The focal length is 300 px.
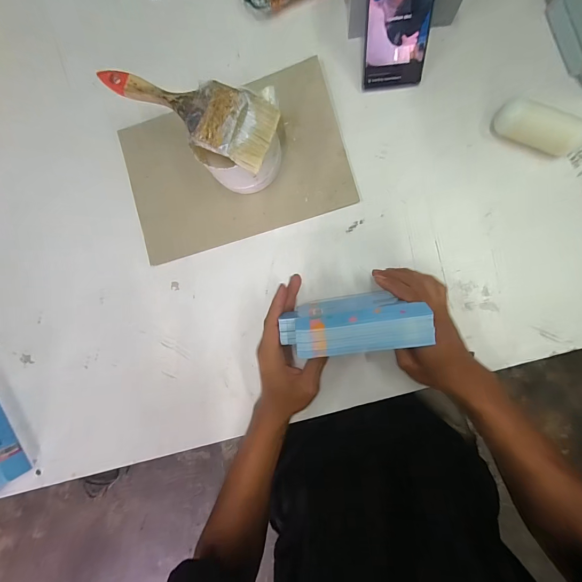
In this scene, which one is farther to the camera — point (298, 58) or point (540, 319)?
point (298, 58)

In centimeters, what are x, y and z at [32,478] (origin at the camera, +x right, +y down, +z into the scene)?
(-39.0, 28.3, 45.1)

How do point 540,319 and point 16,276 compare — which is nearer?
point 540,319

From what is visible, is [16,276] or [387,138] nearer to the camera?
[387,138]

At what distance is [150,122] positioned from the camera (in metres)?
0.435

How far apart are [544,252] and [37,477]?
30.92 inches

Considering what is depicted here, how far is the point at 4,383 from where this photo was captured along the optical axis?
0.470m

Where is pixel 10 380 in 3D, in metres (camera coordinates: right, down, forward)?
(-0.438, 0.141, 0.467)

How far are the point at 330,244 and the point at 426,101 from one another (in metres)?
0.233

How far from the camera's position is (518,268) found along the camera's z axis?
380 millimetres

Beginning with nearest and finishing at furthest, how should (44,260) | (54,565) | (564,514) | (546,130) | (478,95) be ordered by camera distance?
(564,514), (546,130), (478,95), (44,260), (54,565)

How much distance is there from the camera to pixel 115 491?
115.4cm

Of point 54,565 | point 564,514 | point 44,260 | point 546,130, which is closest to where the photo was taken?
point 564,514

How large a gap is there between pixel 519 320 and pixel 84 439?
2.099ft

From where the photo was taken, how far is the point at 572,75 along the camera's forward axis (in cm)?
37.9

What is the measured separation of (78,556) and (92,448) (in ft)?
4.009

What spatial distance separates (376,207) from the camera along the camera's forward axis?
1.320ft

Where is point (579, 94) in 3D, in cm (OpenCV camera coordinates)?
(36.5, -24.9, 37.9)

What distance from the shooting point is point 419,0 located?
33.9 centimetres

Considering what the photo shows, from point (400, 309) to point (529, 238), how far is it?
23.9 centimetres

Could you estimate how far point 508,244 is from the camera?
383 mm

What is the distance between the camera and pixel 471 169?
0.385m

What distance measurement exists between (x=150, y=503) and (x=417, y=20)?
1.544 metres
